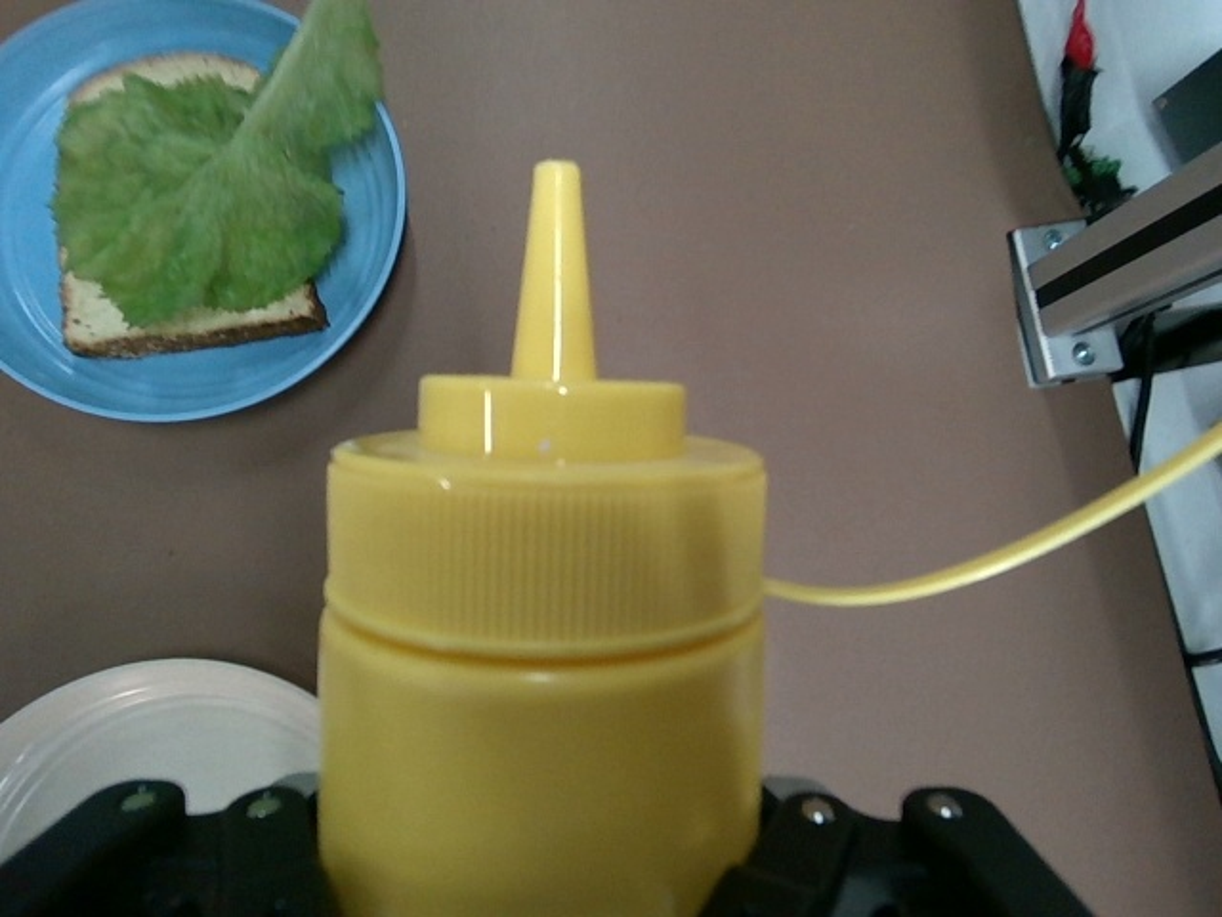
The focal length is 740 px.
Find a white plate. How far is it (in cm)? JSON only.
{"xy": [222, 730], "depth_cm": 30.1}
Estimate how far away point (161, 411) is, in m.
0.308
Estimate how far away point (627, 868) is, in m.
0.081
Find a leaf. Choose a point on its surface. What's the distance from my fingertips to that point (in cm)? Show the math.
Where the fingertips would meet: at (567, 730), depth ~ 16.4 cm
Leaf: at (197, 195), depth ~ 30.4 cm
Forward = object depth - fingertip depth = 30.4 - 16.4 = 14.0 cm
Right of the fingertips ~ -16.3 cm
Down from the fingertips ~ -17.0 cm
Distance = sqrt(forward**2 + right**2 + down**2) = sqrt(14.0**2 + (-16.3)**2 + (-17.0)**2) = 27.4 cm
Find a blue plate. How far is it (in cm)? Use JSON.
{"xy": [90, 37], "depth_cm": 32.6}
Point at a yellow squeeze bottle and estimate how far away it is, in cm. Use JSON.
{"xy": [541, 658], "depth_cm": 7.5}
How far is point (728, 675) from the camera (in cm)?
9.2
